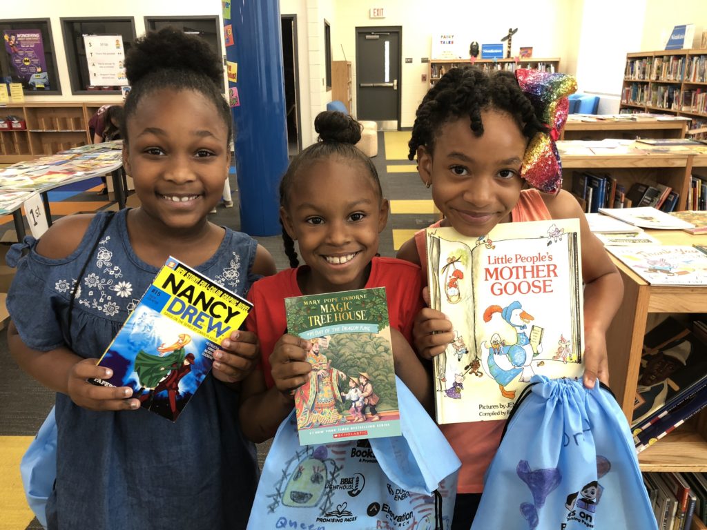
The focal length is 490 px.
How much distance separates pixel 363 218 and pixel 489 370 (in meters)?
0.39

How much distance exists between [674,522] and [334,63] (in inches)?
425

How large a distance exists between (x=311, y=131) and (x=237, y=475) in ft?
25.2

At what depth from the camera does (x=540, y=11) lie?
11883mm

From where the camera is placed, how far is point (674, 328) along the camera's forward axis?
1532 millimetres

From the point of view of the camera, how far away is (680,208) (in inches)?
117

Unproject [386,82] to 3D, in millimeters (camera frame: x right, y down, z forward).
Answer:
(856, -4765, 12859)

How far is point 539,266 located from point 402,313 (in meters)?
0.29

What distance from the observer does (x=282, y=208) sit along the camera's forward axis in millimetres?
1039

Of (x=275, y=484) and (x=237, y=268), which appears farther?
(x=237, y=268)

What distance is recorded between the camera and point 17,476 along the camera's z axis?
78.6 inches

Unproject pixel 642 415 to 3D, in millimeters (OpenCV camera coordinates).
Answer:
(824, 430, 1405)

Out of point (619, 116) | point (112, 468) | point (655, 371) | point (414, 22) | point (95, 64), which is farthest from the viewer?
point (414, 22)

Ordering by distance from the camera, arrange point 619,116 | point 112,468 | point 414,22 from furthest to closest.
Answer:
point 414,22
point 619,116
point 112,468

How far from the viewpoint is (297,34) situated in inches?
304

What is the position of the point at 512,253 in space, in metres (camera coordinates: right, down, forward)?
(0.31, -0.02, 0.97)

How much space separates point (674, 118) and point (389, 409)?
466 centimetres

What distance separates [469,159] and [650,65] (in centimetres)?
892

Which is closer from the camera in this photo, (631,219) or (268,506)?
(268,506)

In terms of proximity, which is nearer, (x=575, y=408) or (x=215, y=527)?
(x=575, y=408)

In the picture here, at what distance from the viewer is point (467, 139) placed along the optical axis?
36.9 inches

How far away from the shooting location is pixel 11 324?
43.7 inches

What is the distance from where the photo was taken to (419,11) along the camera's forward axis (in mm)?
12125
